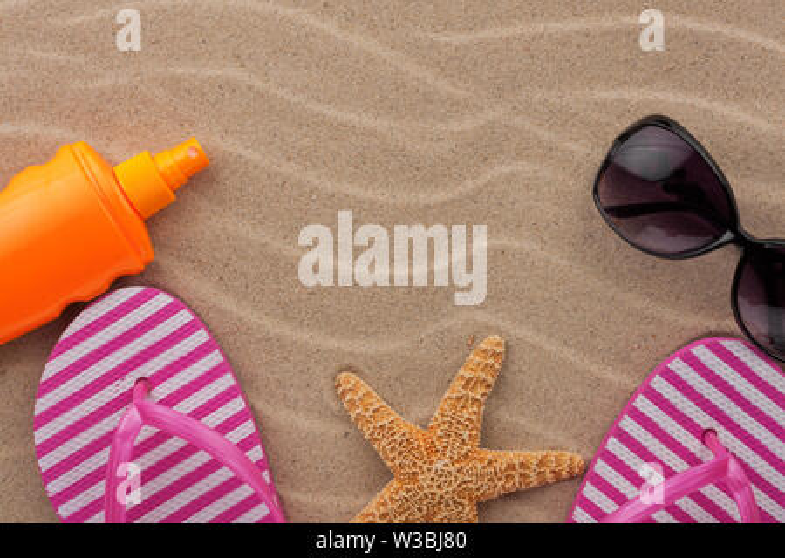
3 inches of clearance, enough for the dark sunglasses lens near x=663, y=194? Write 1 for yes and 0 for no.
1
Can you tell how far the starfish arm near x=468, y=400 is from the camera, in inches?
15.6
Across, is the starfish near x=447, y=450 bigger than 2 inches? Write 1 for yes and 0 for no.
1
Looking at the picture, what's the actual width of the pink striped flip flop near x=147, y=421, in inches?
3.9
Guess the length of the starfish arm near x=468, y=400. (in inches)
2.2
